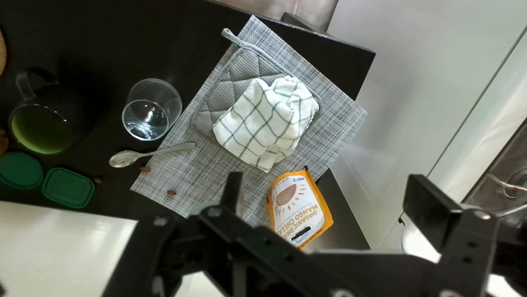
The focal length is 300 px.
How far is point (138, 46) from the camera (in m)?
0.52
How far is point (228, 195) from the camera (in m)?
0.13
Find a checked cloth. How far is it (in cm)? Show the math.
Location: (266, 121)
Edge pixels: (236, 156), (302, 83)
Apparent size = √((302 − 236)² + (156 − 83)²) = 98 px
Physical size ≈ 18.5 cm
Distance from the camera = focal length × physical size ÷ apparent size = 300 × 18.5 ÷ 98 = 56.6 cm
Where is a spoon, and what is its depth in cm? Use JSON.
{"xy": [127, 158], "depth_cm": 61.1}
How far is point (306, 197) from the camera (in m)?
0.59
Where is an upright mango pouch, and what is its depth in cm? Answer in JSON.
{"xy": [301, 210], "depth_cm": 58.0}
